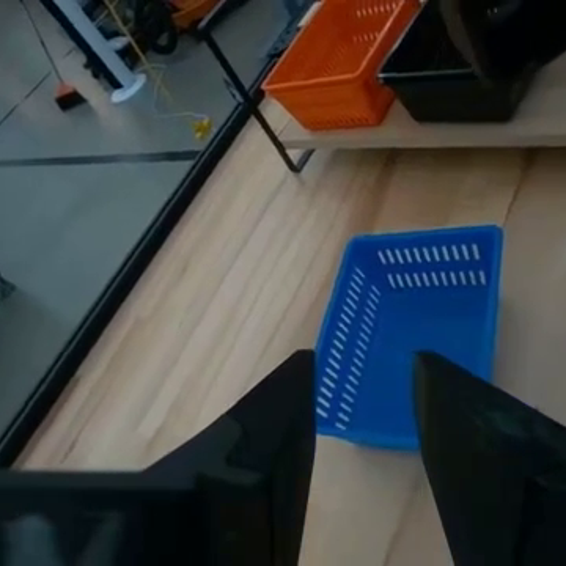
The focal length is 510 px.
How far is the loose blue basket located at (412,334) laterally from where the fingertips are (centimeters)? 5.5 centimeters right
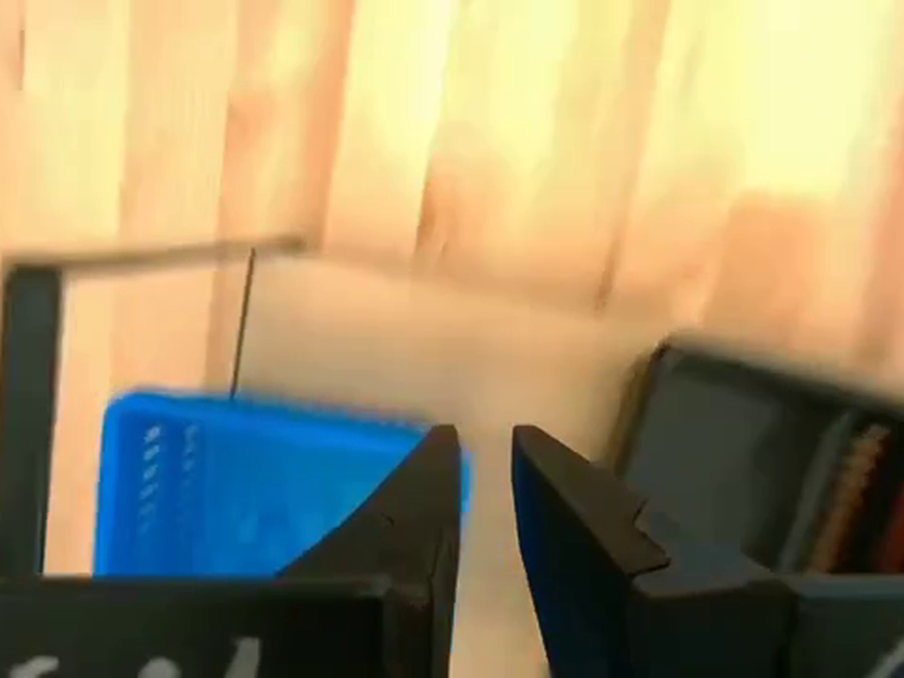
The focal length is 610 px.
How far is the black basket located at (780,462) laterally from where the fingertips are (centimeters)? 13.1 centimeters right
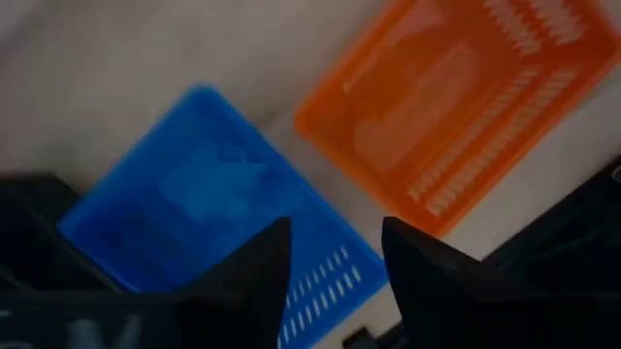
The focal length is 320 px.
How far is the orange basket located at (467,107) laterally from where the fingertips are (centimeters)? 10.1 centimeters right
